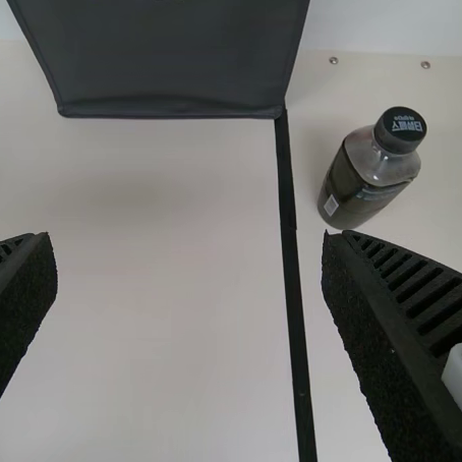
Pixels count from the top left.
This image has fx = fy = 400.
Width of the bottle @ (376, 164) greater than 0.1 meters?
no

